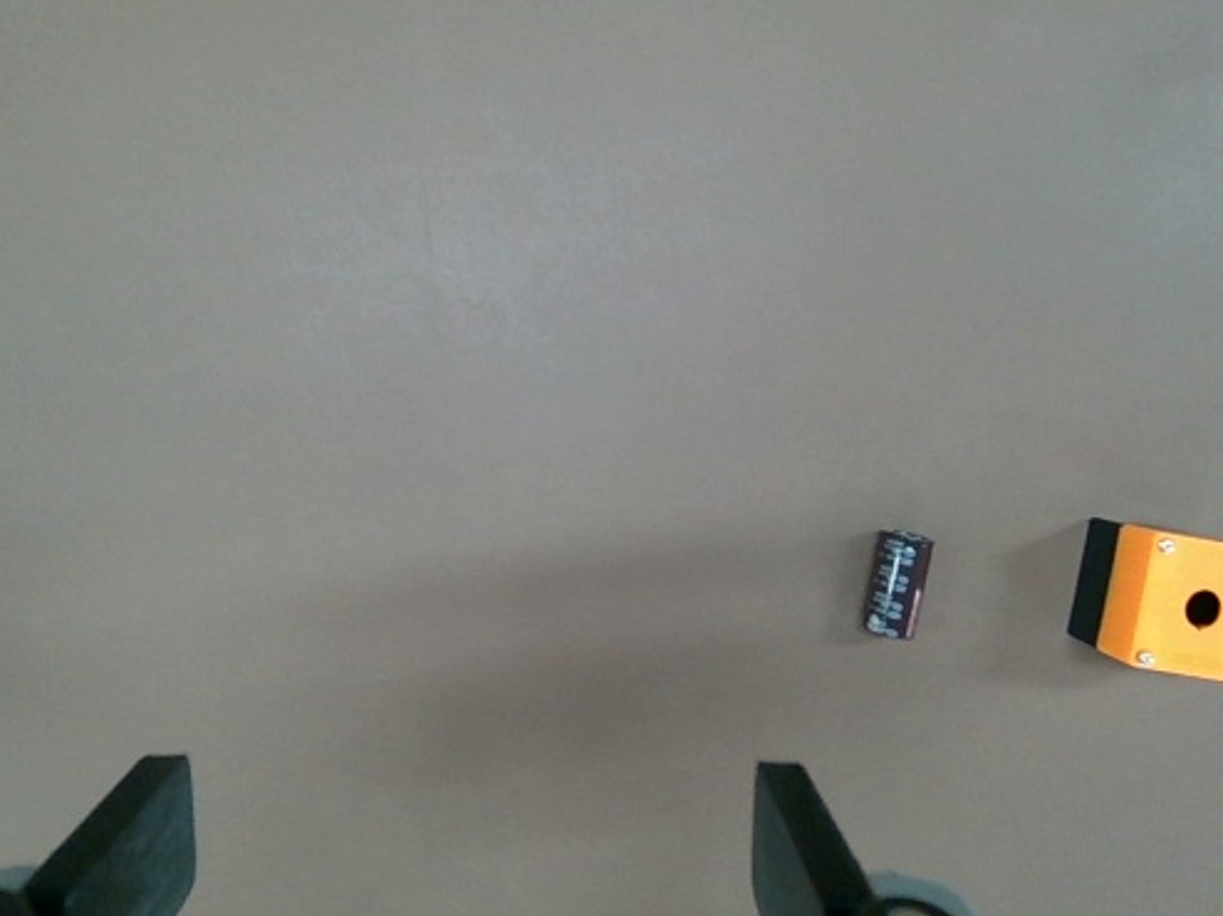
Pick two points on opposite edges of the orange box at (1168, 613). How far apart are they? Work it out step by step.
Physical span ≈ 7.7 cm
Opposite edges: (1159, 669), (1183, 535)
Span in the image = √((1183 − 1159)² + (669 − 535)²) = 136 px
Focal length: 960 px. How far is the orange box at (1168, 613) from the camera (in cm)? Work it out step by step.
Distance = focal length × physical span / span in the image = 960 × 7.7 / 136 = 54.4 cm
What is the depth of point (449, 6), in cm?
56.2
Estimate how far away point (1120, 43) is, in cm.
56.9
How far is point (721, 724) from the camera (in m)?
0.595
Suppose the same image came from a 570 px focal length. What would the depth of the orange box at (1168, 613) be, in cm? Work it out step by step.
Distance = focal length × physical span / span in the image = 570 × 7.7 / 136 = 32.3 cm
